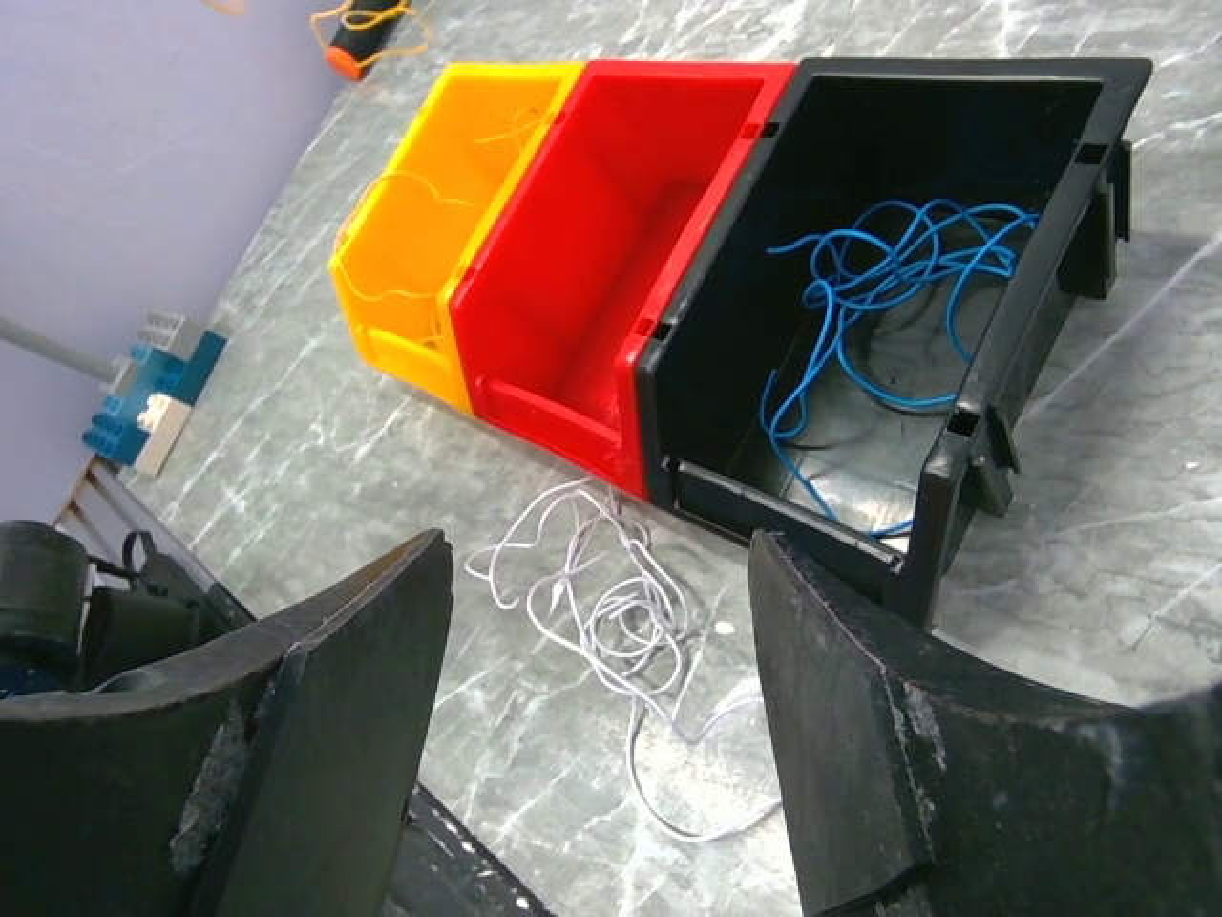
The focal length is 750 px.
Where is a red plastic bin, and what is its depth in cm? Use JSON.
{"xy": [562, 297], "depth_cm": 39.0}
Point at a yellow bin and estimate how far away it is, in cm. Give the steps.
Position in the image: (409, 243)
Edges: (388, 374), (488, 65)
Size in the image = √((488 - 388)² + (374 - 65)²) = 325 px
Physical size ≈ 18.1 cm
Depth = focal length · physical size / size in the image = 750 · 18.1 / 325 = 41.8 cm
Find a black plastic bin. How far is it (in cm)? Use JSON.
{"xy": [860, 134], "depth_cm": 29.7}
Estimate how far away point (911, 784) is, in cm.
6.4
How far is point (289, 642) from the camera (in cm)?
8.8
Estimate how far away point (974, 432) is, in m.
0.20
